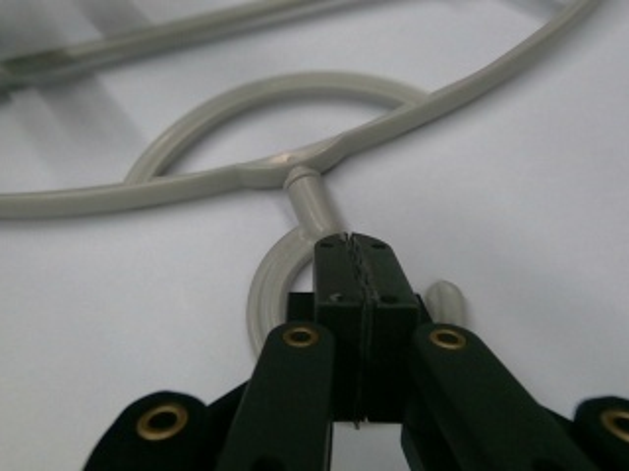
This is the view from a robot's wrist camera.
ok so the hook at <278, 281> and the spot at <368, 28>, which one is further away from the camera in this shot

the spot at <368, 28>

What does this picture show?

It shows a black gripper with its jaws at the hook of a grey plastic hanger on a white surface.

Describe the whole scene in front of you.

A grey plastic clothes hanger lies on a plain white surface, with its curved arms stretching across the upper part of the view. My black gripper reaches in from the bottom, with its jaws over the hanger's hook. Soft shadows fall on the surface at the upper left.

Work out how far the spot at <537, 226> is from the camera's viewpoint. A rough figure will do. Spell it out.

fifteen centimetres

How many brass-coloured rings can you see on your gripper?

There are four brass-coloured rings visible on my gripper.

